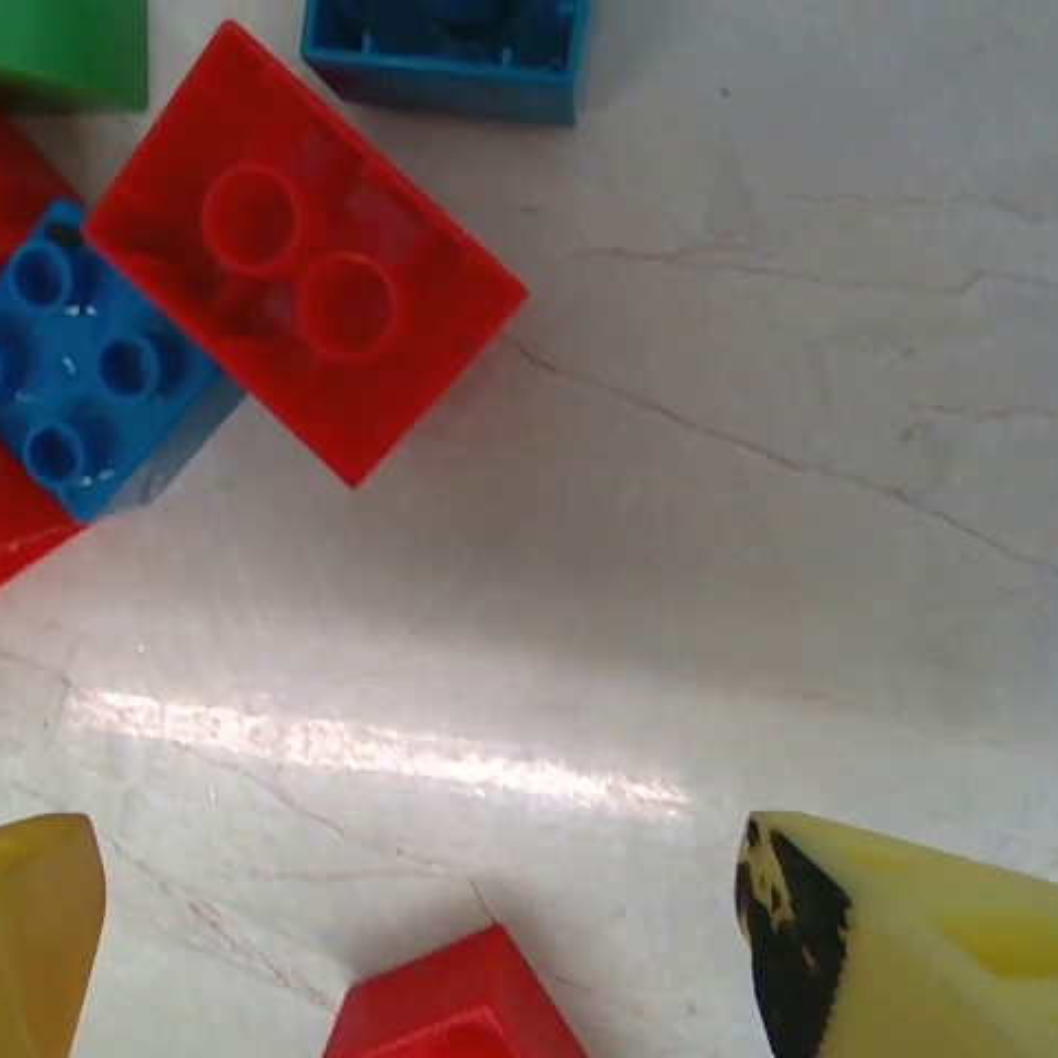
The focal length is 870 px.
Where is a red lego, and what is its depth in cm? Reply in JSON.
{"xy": [254, 219], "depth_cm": 10.8}
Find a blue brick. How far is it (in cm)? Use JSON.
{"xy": [69, 364], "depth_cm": 11.6}
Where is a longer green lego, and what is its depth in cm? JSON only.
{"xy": [49, 54], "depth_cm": 11.2}
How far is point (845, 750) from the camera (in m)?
0.124
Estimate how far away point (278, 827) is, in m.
0.146
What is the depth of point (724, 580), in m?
0.123
